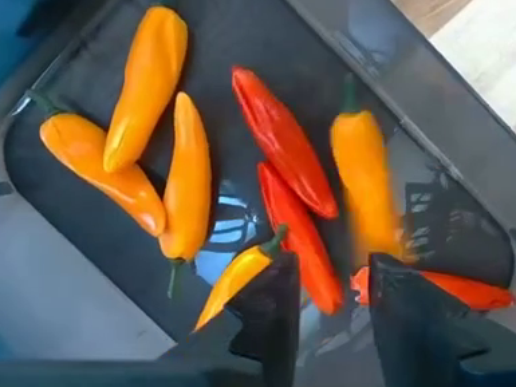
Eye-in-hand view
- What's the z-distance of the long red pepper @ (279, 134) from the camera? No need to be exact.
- About 15 cm.
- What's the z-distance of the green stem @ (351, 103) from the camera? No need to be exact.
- About 15 cm.
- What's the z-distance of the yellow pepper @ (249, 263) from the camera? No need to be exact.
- About 15 cm.
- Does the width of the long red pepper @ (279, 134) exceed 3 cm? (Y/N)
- N.
